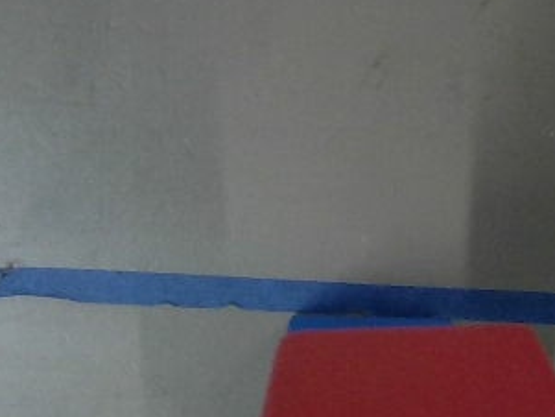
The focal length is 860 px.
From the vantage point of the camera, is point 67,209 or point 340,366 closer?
point 340,366

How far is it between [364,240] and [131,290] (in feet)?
0.219

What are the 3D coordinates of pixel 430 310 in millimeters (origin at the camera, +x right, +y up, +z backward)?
(44, -29, -242)

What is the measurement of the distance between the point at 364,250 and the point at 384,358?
3.37 inches

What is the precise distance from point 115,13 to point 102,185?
4.5 centimetres

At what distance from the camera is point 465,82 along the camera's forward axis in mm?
226

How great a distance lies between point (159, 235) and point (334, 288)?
51 mm

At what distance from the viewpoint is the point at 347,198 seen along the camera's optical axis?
23.5 centimetres

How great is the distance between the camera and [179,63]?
0.229 meters

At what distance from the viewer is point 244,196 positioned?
23.7cm

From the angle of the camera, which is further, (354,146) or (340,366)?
(354,146)

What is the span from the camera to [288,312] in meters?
0.244

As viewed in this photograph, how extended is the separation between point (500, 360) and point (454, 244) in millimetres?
88

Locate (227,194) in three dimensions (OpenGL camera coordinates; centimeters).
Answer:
(-1.3, 0.4, -23.7)

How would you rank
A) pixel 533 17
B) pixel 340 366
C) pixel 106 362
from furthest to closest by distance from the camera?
pixel 106 362
pixel 533 17
pixel 340 366

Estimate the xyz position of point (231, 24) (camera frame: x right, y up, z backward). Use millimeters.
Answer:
(-12, 47, -226)

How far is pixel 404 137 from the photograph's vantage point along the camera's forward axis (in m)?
0.231

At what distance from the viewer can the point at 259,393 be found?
9.87 inches

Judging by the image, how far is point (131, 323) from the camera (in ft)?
0.812

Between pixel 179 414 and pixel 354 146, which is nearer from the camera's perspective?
pixel 354 146

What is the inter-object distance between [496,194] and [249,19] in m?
0.081

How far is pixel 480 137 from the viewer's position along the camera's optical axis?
9.04 inches

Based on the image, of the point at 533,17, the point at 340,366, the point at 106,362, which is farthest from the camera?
the point at 106,362
